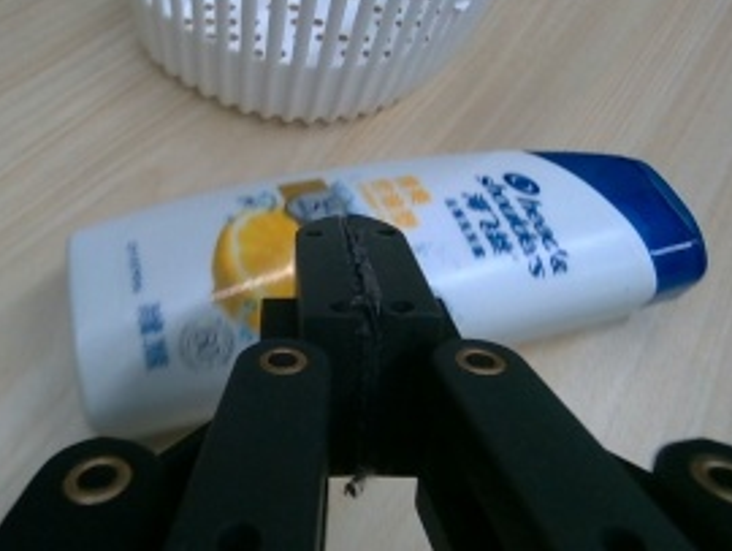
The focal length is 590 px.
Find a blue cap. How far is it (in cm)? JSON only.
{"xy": [624, 180], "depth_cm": 16.4}
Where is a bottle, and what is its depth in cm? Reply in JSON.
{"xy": [554, 234], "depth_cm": 15.3}
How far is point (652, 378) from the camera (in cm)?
17.5
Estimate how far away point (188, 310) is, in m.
0.130
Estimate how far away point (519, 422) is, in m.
0.061
